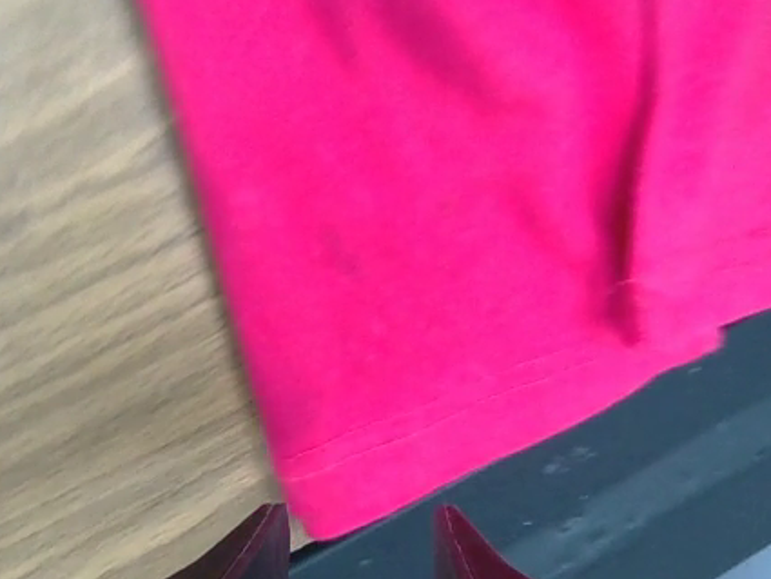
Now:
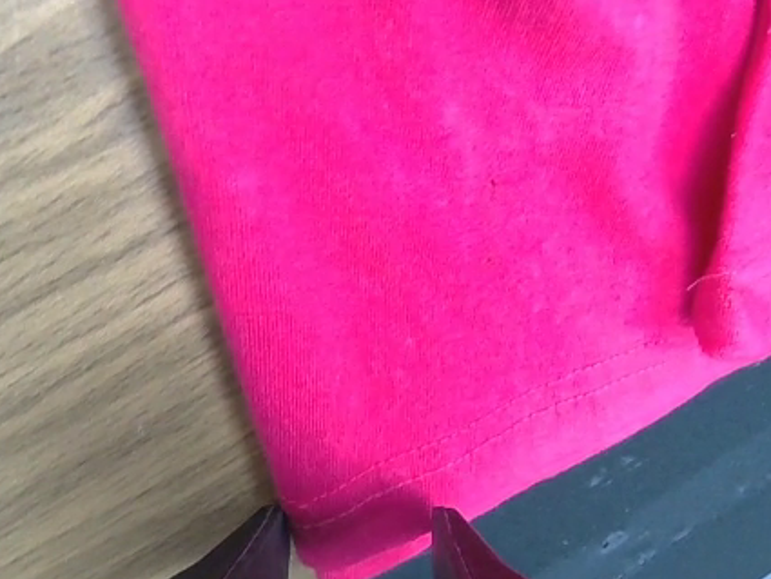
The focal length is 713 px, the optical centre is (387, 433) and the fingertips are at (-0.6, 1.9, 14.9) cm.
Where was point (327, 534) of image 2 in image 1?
[313, 487]
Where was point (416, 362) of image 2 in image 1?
[385, 346]
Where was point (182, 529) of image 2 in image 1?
[194, 480]
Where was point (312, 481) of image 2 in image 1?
[300, 440]
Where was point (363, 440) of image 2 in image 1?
[342, 408]
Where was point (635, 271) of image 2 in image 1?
[566, 279]
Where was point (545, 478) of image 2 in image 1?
[501, 457]
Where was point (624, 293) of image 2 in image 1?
[559, 297]
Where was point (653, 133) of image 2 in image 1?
[571, 168]
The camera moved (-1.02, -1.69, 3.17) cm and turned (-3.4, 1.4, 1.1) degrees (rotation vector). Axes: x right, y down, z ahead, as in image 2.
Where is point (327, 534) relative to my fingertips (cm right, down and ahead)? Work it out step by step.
Match in image 1: (313, 487)
Lens distortion: small
Corrected for the turn = (313, 487) rotated by (3.4, -1.4, -1.1) degrees = (296, 446)
Shift in y = 446 - 534 = -88 px
Pixels from centre = 446 - 433 = 13 px
Depth = (focal length * move down - pixels from centre * move ahead) / shift = (713 * (-1.69) - 13 * 3.17) / (-88) = (-1204.97 - 41.21) / (-88) = -1246.18 / (-88) = 14.2 cm
Right of the camera = (x - centre x) * depth / focal length = (327 - 387) * 14.2 / 713 = -1.2 cm
Down from the camera = (y - centre y) * depth / focal length = (534 - 433) * 14.2 / 713 = 2.0 cm
Offset = (right, down, depth) - fingertips = (-1.2, 2.0, 14.2) - (-0.6, 1.9, 14.9) = (-0.6, 0.1, -0.7) cm
Between the fingers? yes
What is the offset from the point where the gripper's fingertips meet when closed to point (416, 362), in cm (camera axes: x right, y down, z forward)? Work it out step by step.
Match in image 1: (385, 346)
Lens distortion: small
Corrected for the turn = (385, 346) rotated by (3.4, -1.4, -1.1) degrees = (365, 303)
Shift in y = 303 - 362 = -59 px
Pixels from centre = 303 - 433 = -130 px
Depth = (focal length * move down - pixels from centre * move ahead) / shift = (713 * (-1.69) - (-130) * 3.17) / (-59) = (-1204.97 - (-412.1)) / (-59) = -792.87 / (-59) = 13.4 cm
Right of the camera = (x - centre x) * depth / focal length = (416 - 387) * 13.4 / 713 = 0.5 cm
Down from the camera = (y - centre y) * depth / focal length = (362 - 433) * 13.4 / 713 = -1.3 cm
Offset = (right, down, depth) - fingertips = (0.5, -1.3, 13.4) - (-0.6, 1.9, 14.9) = (1.1, -3.2, -1.5) cm
Between the fingers? no
